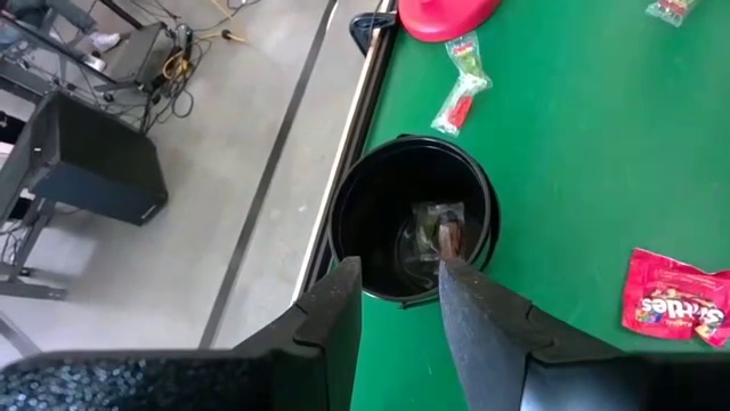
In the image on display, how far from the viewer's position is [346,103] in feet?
5.622

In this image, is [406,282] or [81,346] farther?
[81,346]

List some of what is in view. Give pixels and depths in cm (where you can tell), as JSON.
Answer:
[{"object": "black bowl", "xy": [413, 217], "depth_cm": 41.5}, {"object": "clear-wrapped candy", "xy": [439, 228]}]

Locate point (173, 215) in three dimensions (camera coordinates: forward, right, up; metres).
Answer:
(2.062, -1.090, -0.035)

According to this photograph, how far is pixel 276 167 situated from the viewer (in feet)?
5.913

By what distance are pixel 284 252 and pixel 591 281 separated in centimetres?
138.4

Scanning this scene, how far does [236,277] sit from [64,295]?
4.866 ft

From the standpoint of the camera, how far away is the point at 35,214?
236.2 cm

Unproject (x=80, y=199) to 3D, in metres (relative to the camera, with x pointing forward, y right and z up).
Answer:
(1.819, -1.433, 0.048)

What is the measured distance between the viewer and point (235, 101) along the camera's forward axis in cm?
216.0

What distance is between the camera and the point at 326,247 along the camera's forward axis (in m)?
0.469

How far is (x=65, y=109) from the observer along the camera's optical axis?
1.935 m

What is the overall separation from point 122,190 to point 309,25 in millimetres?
1341

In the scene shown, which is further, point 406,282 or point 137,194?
point 137,194

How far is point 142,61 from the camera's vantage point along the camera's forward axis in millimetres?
2626

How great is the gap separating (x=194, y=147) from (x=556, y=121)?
7.226 ft

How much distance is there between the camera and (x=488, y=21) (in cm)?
47.9

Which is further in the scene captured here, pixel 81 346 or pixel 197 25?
pixel 197 25
